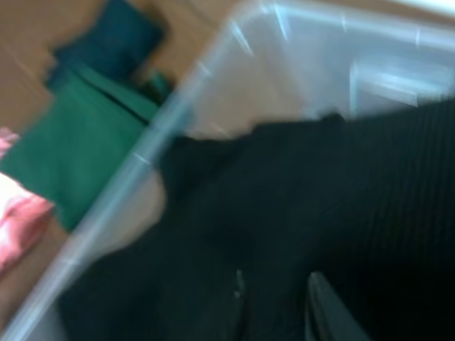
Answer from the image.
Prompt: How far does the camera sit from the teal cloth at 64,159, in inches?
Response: about 14.3 in

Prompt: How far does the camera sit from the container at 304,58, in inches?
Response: about 10.6 in

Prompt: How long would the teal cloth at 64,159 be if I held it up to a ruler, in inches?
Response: about 6.1 in

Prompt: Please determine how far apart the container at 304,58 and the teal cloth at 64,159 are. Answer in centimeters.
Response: about 28.0 cm

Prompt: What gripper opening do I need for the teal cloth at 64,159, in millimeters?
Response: about 100 mm

